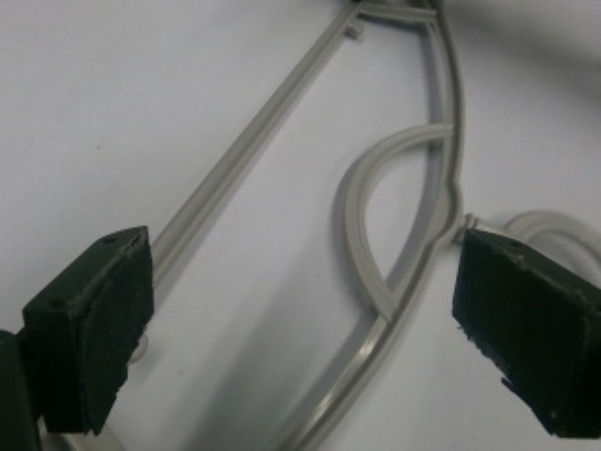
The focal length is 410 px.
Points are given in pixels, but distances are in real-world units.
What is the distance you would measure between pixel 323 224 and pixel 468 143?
10.9cm

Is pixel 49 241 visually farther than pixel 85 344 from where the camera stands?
Yes

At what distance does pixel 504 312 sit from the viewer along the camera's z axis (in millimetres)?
84

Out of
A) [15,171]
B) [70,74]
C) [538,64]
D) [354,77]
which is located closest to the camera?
[15,171]

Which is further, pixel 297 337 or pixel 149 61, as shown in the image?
pixel 149 61

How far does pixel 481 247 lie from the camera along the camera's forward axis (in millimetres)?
90

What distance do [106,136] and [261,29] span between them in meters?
0.126

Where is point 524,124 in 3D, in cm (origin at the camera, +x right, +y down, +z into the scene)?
(13.6, -6.1, 25.8)

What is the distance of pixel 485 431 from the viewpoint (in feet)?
0.500

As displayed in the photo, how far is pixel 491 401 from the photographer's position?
0.159 m

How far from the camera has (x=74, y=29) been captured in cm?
21.0

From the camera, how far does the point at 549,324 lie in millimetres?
75

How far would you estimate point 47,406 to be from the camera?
2.52 inches

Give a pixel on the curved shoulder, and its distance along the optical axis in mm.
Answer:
(397, 311), 169 mm

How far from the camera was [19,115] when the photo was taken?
17.3cm

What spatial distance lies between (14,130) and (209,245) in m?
0.103

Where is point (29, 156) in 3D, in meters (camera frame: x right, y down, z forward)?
(-0.116, -0.029, 0.164)

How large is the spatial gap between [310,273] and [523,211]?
0.407 feet
